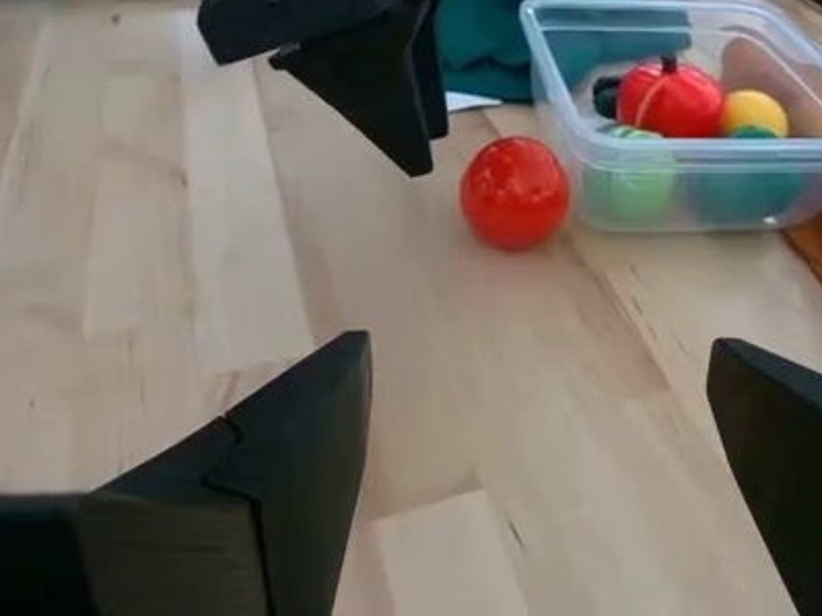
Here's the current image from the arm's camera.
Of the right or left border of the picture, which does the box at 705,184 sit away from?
Left.

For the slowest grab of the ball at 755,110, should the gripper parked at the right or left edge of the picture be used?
Left.

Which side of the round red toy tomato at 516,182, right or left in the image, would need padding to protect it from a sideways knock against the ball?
Right.

